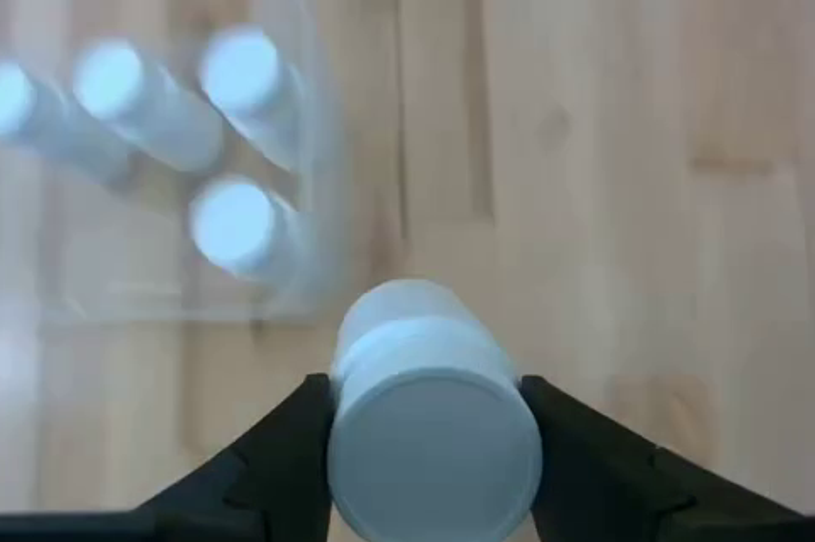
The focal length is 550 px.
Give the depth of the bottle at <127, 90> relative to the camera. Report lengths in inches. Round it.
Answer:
9 in.
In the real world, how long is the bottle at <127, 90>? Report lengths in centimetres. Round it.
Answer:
8 cm.
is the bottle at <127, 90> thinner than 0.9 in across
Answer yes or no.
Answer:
No.
